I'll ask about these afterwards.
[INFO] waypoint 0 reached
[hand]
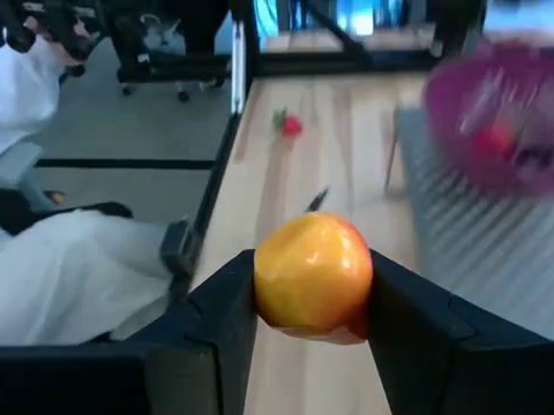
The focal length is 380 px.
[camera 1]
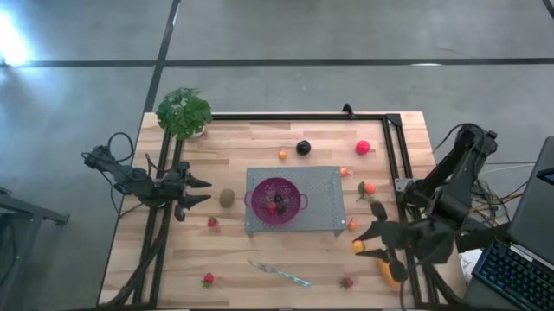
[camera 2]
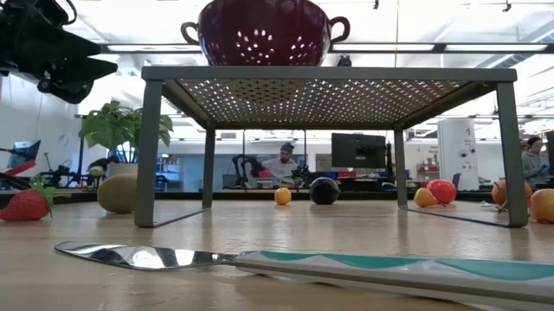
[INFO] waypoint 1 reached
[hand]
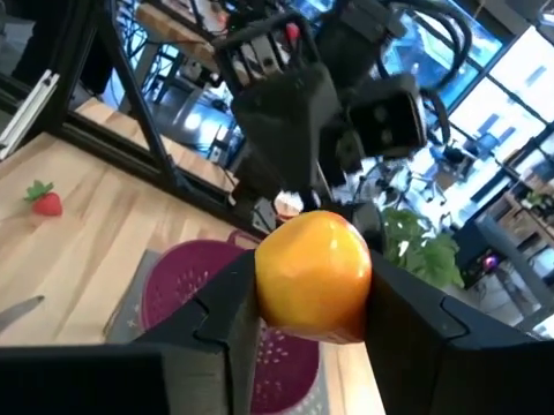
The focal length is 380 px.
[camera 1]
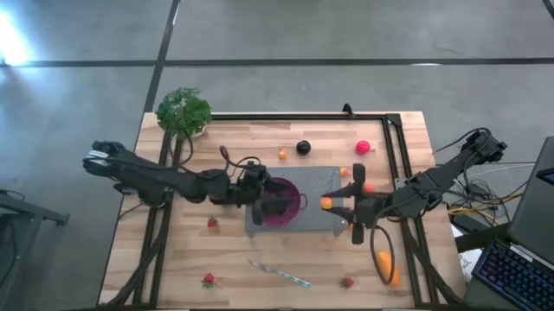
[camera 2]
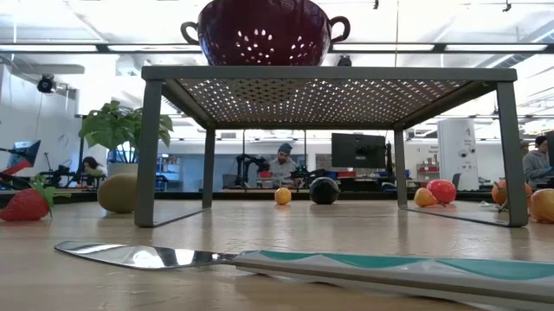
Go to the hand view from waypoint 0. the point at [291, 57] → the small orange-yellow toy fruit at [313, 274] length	72.3 centimetres
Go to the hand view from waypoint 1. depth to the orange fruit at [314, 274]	8.6 centimetres
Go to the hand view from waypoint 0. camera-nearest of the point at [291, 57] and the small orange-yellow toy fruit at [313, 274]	the small orange-yellow toy fruit at [313, 274]
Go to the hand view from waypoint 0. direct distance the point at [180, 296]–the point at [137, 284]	26.5 centimetres
